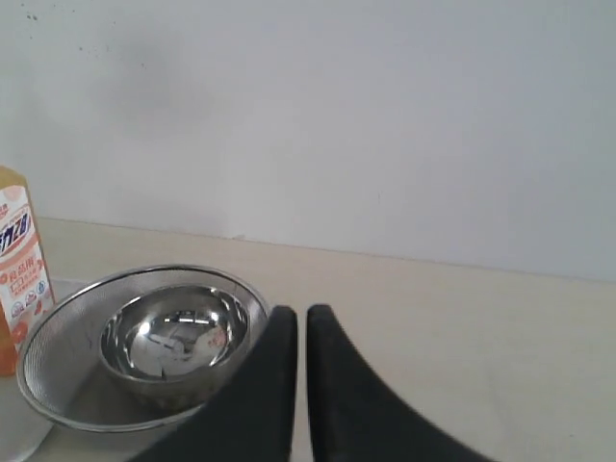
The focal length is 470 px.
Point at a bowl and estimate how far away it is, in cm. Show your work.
Position in the image: (171, 346)
Edges: (127, 390), (225, 293)
Size in pixels = √((225 - 127)² + (390 - 293)²) = 138 px
True size ≈ 13.8 cm
Depth = focal length × true size / size in pixels = 470 × 13.8 / 138 = 47.0 cm
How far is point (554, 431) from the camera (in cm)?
43.4
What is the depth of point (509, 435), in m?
0.429
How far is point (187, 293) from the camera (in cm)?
51.0
